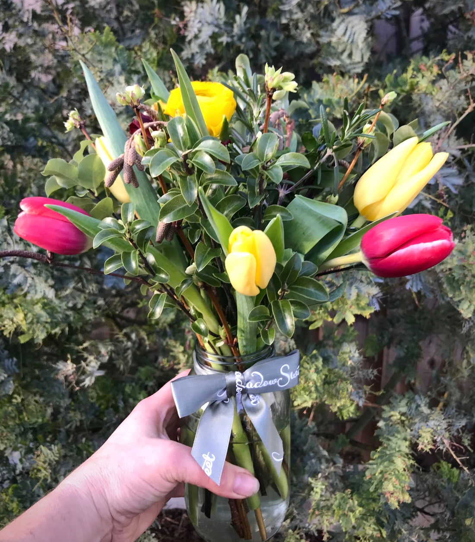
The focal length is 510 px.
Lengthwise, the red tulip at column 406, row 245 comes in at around 6 centimeters.
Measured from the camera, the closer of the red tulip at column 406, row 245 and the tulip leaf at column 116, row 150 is the red tulip.
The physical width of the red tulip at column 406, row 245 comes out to 4 centimeters.
